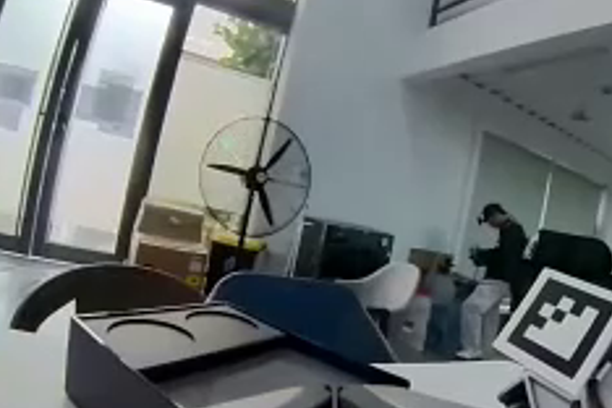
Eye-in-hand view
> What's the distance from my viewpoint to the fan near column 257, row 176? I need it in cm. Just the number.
248.1
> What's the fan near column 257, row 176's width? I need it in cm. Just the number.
90.6
